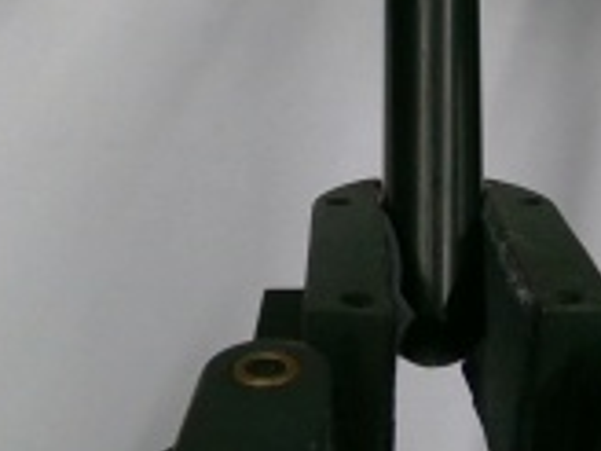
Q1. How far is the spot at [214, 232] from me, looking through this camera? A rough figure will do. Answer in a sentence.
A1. The spot at [214, 232] sits about 19 cm away.

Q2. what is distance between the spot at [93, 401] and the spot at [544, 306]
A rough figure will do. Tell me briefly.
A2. Just about 11 cm.

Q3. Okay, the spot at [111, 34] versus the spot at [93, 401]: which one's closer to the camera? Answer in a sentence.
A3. It looks like the spot at [93, 401] is nearer.

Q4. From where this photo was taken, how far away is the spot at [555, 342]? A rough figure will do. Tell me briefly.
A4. Estimated at 8 cm.

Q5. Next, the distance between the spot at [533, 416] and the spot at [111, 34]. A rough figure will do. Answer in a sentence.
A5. My estimate is 17 cm.

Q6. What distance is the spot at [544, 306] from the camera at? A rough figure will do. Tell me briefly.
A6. About 8 cm.

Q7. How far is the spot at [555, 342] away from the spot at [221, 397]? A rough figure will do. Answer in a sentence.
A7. The distance is about 3 cm.

